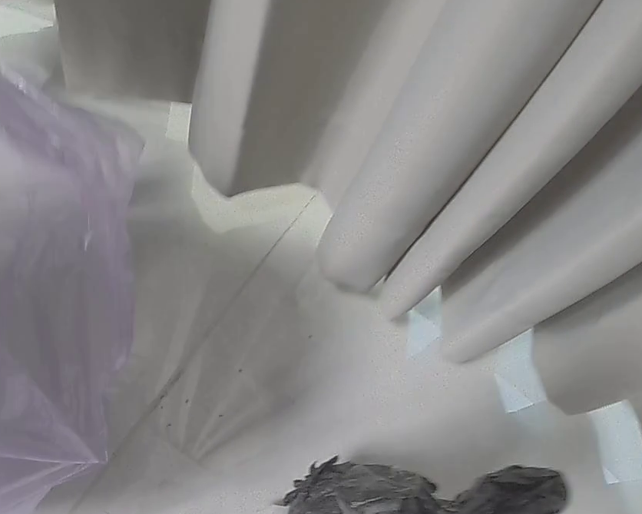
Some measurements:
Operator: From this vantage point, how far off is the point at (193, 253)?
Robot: Somewhere near 14.2 inches.
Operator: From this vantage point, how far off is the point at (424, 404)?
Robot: Somewhere near 14.1 inches.
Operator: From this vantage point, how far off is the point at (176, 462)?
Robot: Somewhere near 10.1 inches.
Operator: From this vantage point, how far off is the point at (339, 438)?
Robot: Somewhere near 12.3 inches.
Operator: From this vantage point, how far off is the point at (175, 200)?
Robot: Somewhere near 15.2 inches.
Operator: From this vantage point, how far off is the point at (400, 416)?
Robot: Somewhere near 13.5 inches.
